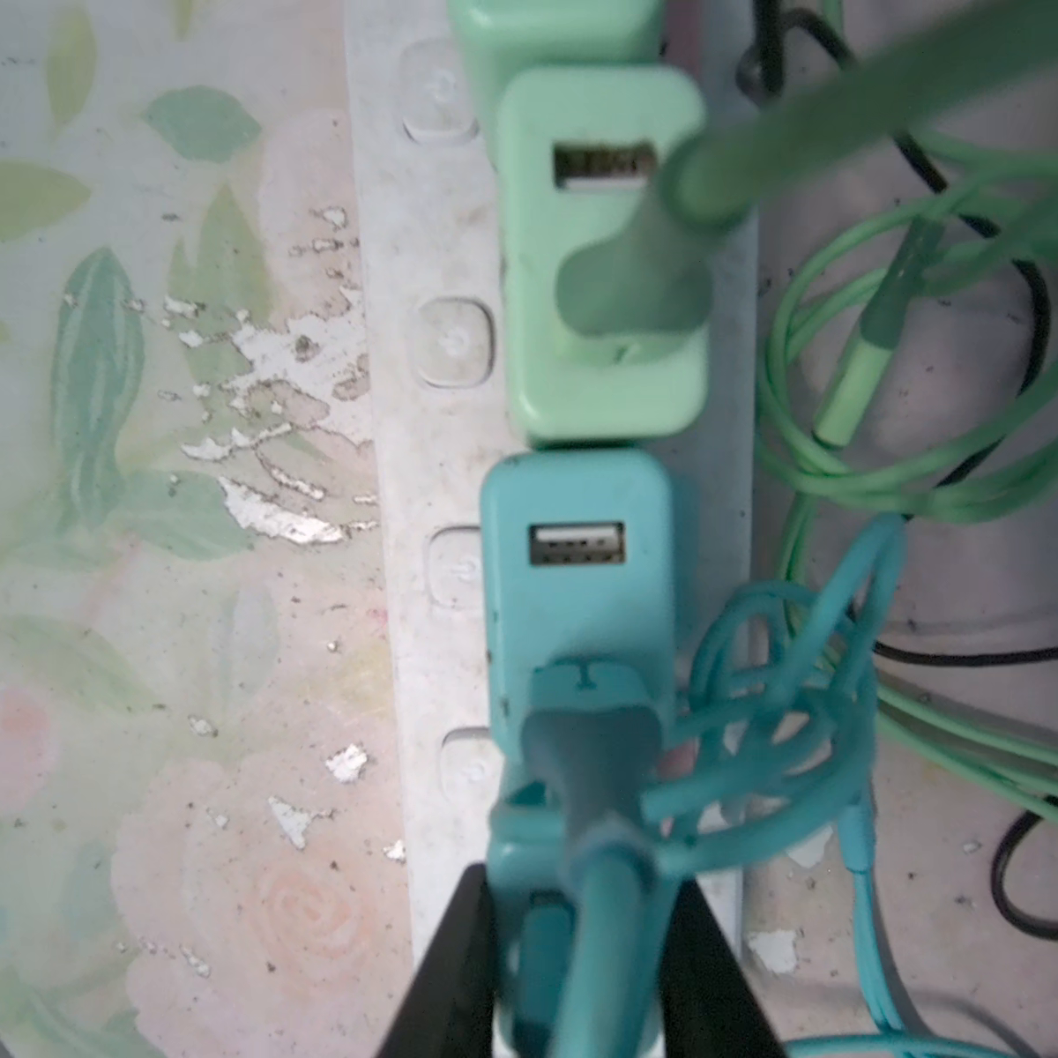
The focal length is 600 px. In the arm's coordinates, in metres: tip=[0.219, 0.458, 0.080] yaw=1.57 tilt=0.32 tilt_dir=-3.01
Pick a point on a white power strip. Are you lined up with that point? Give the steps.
White power strip: at (423, 170)
Going straight down, the gripper lands at: (574, 711)
Gap right in the picture ≈ -0.026 m
Gap up in the picture ≈ 0.112 m
Picture right, in the arm's axes = (cos(yaw), sin(yaw)) = (cos(1.57), sin(1.57)) = (0.001, 1.000)
Picture up, in the arm's axes = (-sin(yaw), cos(yaw)) = (-1.000, 0.001)
Move = gap right · picture right + gap up · picture up = -0.026 · (0.001, 1.000) + 0.112 · (-1.000, 0.001) = (-0.112, -0.026) m
Target = tip + move = (0.219, 0.458) + (-0.112, -0.026) = (0.107, 0.432) m
Length of the move = √((-0.112)² + (-0.026)²) = 0.115 m
Lined up (within 0.02 m)? 0.115 ≥ 0.02, so no
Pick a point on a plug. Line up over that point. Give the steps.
Plug: at (599, 538)
Going straight down, the gripper lands at: (574, 711)
Gap right in the picture ≈ 0.006 m
Gap up in the picture ≈ 0.054 m
Picture right, in the arm's axes = (cos(yaw), sin(yaw)) = (cos(1.57), sin(1.57)) = (0.001, 1.000)
Picture up, in the arm's axes = (-sin(yaw), cos(yaw)) = (-1.000, 0.001)
Move = gap right · picture right + gap up · picture up = 0.006 · (0.001, 1.000) + 0.054 · (-1.000, 0.001) = (-0.054, 0.006) m
Target = tip + move = (0.219, 0.458) + (-0.054, 0.006) = (0.165, 0.464) m
Length of the move = √((-0.054)² + 0.006²) = 0.054 m
Lined up already (within 0.02 m)? 0.054 ≥ 0.02, so no
